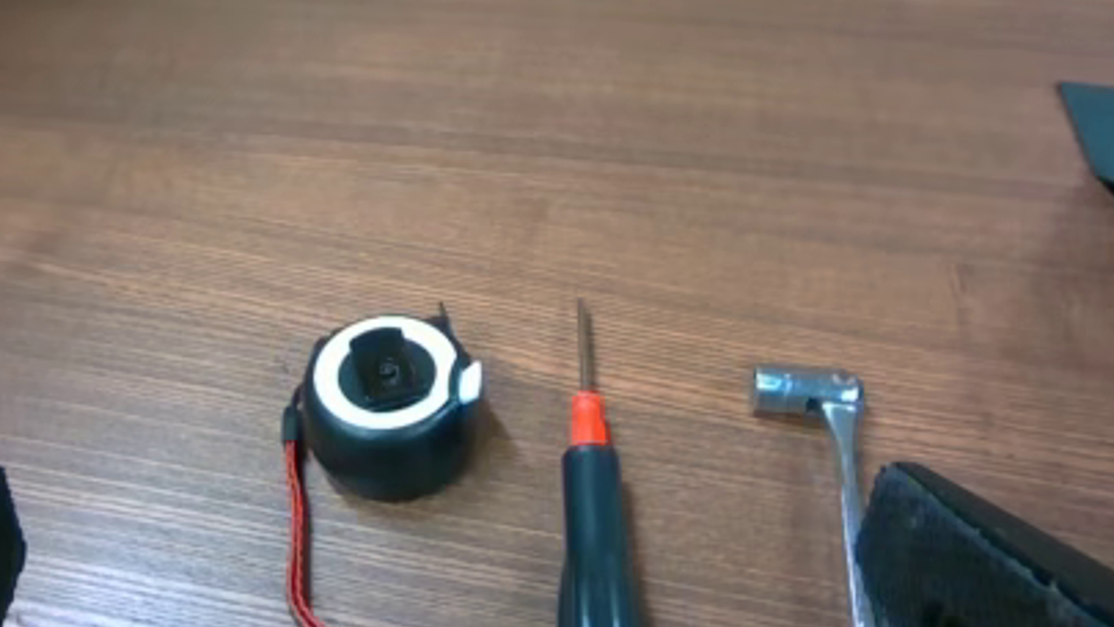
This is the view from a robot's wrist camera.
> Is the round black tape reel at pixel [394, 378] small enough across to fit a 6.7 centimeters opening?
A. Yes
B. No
A. Yes
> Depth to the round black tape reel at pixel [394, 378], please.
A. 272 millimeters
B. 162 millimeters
A. 272 millimeters
